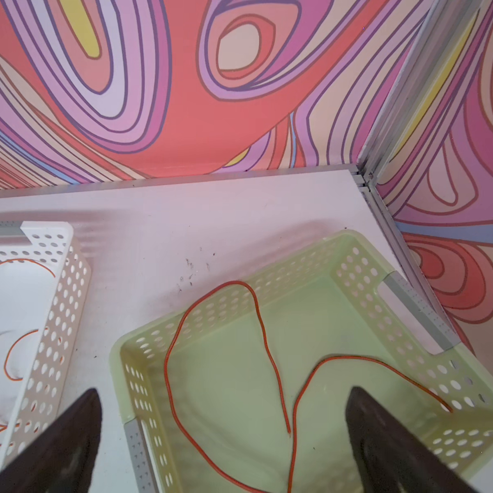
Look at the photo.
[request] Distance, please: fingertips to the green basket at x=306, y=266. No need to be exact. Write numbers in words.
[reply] twenty-seven centimetres
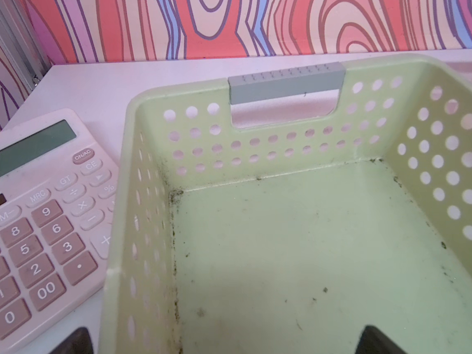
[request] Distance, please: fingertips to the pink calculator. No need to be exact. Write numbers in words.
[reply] eighteen centimetres
